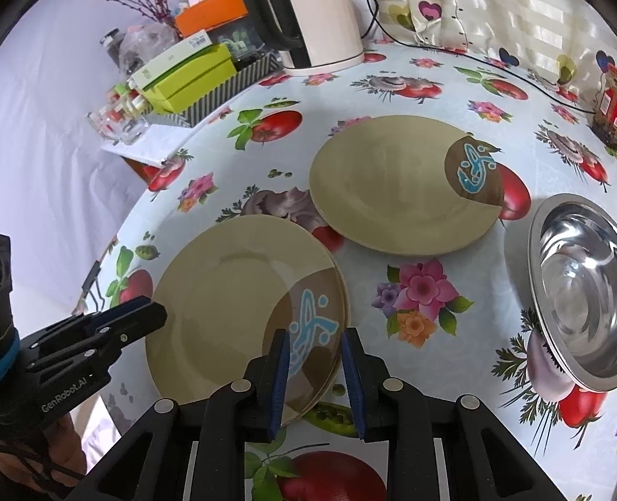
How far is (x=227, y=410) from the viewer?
0.191 feet

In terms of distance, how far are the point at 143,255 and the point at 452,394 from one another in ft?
0.999

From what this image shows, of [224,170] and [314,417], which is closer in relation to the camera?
[314,417]

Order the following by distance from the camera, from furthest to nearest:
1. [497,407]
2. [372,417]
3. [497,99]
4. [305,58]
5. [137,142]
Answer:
[137,142], [305,58], [497,99], [497,407], [372,417]

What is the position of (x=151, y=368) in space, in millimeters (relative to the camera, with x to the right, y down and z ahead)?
(-112, 81, 141)

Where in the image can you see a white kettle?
(317,24)

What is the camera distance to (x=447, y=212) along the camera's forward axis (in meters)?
0.155

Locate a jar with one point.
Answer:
(616, 108)

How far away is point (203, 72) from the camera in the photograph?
0.351 m

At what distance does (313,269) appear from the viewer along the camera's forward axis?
13.8cm

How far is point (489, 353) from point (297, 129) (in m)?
0.274

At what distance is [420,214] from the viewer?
0.162 metres

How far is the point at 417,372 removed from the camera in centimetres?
12.2

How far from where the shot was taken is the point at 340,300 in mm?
123

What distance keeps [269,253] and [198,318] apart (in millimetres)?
66

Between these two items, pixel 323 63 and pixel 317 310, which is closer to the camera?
pixel 317 310

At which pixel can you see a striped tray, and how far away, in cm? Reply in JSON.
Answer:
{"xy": [221, 92], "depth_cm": 37.1}

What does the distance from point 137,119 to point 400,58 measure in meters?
0.591

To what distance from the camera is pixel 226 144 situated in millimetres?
295

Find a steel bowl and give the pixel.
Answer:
(592,290)

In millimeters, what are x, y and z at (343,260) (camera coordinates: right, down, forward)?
(24, 7, 170)
